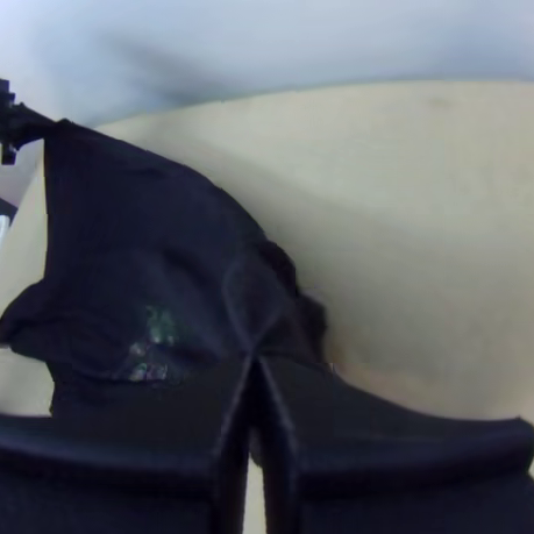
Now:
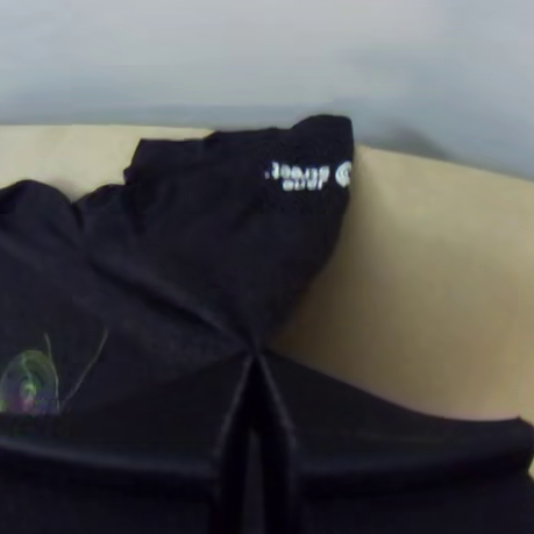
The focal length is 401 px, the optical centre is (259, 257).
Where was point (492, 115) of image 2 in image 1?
[521, 58]
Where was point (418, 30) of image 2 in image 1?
[476, 18]
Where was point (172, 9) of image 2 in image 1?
[343, 15]
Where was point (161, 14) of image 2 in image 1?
[335, 18]
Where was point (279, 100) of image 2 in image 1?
[405, 66]
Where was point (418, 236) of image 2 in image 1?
[500, 113]
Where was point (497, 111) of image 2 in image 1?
[523, 55]
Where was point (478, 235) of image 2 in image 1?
[528, 109]
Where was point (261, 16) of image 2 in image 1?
[396, 17]
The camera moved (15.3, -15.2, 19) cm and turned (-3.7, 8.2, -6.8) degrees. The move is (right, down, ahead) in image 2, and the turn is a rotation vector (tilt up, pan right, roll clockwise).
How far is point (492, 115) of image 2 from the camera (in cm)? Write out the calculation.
Match in image 1: (521, 58)
Lens distortion: too large to triangulate
Estimated depth ≈ 24.8 cm
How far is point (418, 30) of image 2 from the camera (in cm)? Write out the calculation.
Match in image 1: (476, 18)
Lens distortion: too large to triangulate
Estimated depth ≈ 21.3 cm
